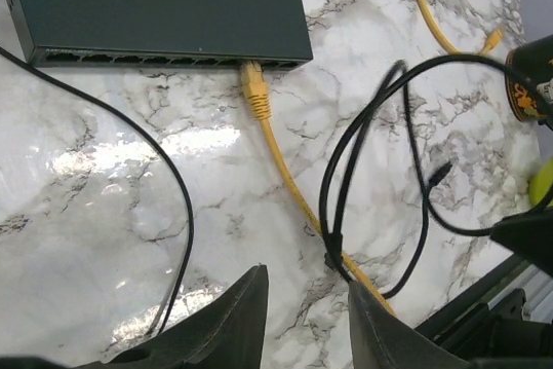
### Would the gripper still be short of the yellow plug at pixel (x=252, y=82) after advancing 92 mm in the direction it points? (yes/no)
yes

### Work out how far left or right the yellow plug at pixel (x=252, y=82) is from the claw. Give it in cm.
left: 3.8 cm

